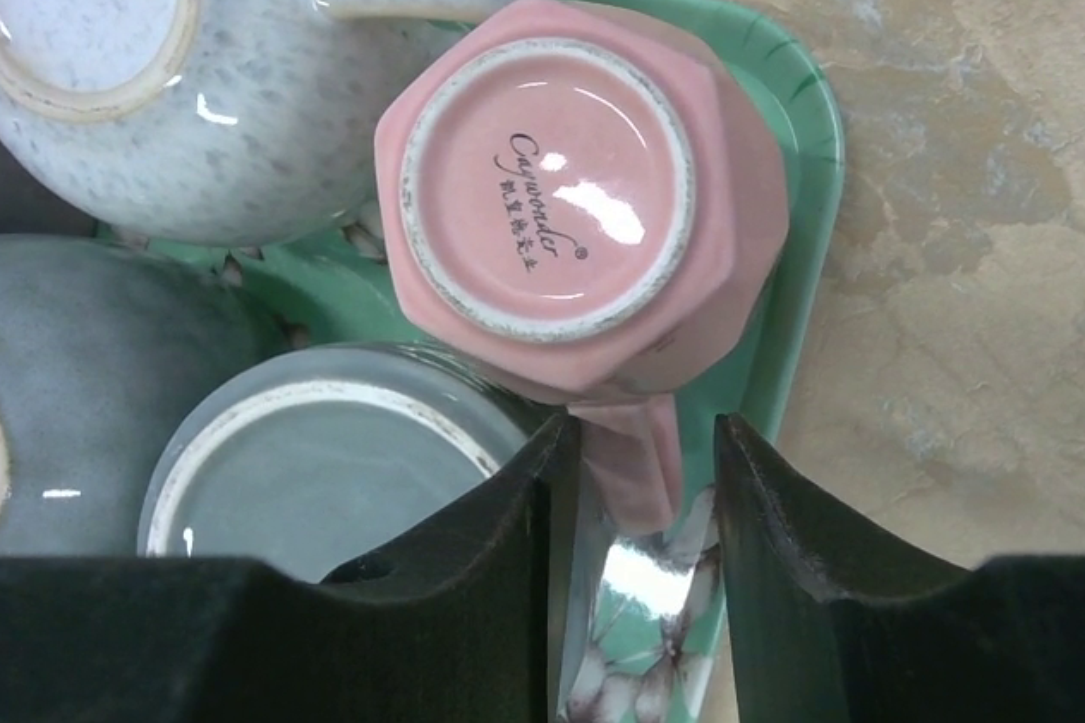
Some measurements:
need width of the mug at (582, 176)
Answer: 6.9 cm
What is the distance between the camera and the green tray at (323, 285)?
Answer: 23.8 cm
